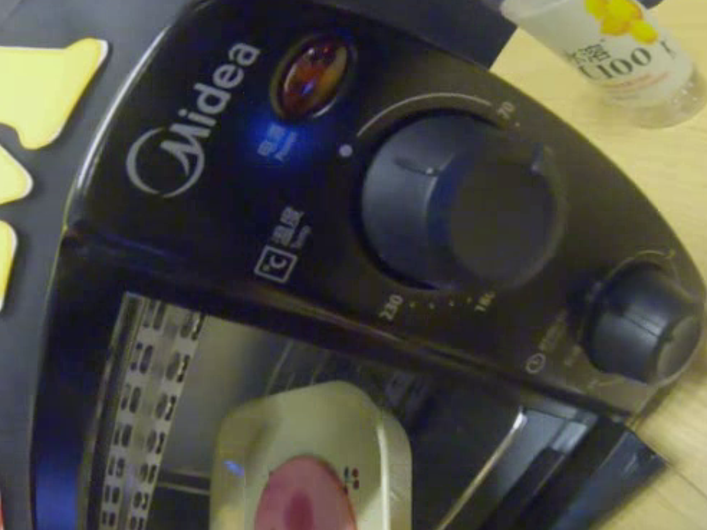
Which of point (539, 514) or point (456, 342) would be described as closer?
point (456, 342)

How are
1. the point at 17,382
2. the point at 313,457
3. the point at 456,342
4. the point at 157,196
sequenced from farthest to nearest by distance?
the point at 17,382, the point at 313,457, the point at 456,342, the point at 157,196

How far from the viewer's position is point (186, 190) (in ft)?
0.22

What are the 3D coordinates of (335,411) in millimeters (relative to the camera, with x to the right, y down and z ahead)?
(-7, 60, 159)

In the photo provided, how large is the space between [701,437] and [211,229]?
6.84 inches

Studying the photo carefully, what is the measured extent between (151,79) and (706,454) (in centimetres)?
19.7

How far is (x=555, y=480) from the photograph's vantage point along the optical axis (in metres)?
0.14

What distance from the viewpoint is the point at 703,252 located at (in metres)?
0.16

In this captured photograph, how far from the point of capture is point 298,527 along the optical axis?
154 mm

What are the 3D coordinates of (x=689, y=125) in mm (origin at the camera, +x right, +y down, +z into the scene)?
(169, -98, 187)

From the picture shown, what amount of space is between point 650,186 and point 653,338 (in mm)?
147

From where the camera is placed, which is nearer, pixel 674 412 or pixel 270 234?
pixel 270 234

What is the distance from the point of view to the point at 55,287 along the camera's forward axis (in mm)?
67

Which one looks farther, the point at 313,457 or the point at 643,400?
the point at 313,457

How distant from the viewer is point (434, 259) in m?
0.07

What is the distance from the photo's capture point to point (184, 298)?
7.5cm

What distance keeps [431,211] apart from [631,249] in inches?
2.77

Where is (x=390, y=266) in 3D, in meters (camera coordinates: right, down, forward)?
(0.007, 0.000, 0.083)

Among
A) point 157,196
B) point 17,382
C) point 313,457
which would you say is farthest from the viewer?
point 17,382

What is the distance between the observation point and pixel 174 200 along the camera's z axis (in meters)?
0.07

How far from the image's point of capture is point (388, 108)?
0.08m

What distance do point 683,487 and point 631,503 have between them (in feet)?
0.08

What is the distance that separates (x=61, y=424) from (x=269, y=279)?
54 mm
